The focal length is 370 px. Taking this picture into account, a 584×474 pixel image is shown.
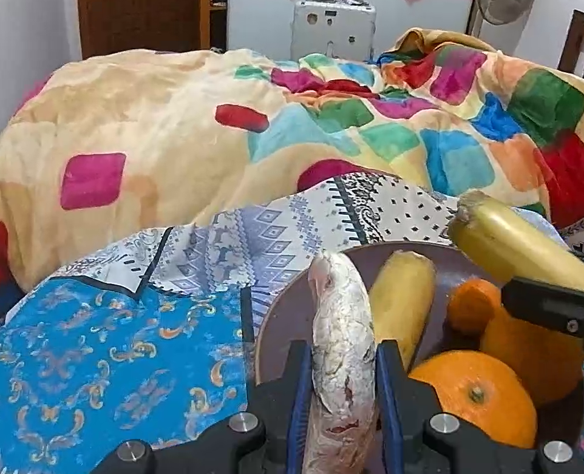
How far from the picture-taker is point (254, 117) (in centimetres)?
55.5

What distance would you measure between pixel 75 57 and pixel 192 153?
2.41m

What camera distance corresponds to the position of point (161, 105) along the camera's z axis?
57.0 cm

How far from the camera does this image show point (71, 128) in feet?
1.56

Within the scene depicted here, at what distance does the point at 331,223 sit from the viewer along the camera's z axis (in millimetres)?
369

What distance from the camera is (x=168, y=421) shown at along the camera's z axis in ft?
0.58

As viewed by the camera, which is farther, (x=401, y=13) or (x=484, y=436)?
(x=401, y=13)

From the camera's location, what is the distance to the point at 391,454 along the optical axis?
7.1 cm

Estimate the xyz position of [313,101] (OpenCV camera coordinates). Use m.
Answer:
(0.036, -0.262, 0.686)

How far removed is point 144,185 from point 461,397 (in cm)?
40.3

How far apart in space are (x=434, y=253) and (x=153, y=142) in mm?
380

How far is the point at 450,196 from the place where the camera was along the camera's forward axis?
17.81 inches

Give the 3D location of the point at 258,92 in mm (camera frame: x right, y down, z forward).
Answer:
(-67, -266, 654)

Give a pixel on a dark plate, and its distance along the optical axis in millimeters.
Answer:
(277, 316), 216 millimeters

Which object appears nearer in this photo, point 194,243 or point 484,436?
point 484,436

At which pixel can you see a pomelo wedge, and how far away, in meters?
(342,370), 0.107 meters

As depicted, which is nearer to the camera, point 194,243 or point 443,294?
point 443,294

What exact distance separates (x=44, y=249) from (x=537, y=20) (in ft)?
6.75

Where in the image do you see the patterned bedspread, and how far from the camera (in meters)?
(102, 380), 0.194 meters

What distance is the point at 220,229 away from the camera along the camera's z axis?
36.8 centimetres
